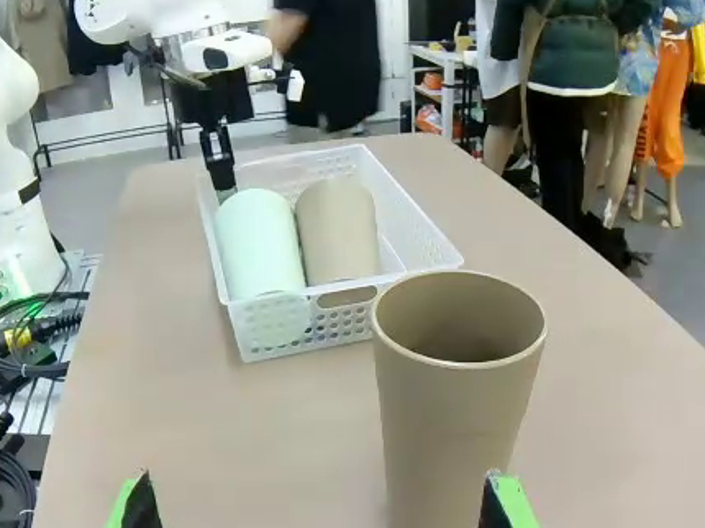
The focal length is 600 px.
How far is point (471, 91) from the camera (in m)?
2.868
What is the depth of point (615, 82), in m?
1.927
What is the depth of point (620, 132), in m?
2.080
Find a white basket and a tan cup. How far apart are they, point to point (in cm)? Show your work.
White basket: at (328, 315), depth ≈ 50.8 cm
Tan cup: at (459, 336), depth ≈ 32.8 cm
Gap in the image plane ≈ 7.2 cm
Depth gap = 50.8 - 32.8 = 18.0 cm
Straight-line distance = √(gap in the image plane² + depth gap²) = √(7.2² + 18.0²) = 19.4 cm
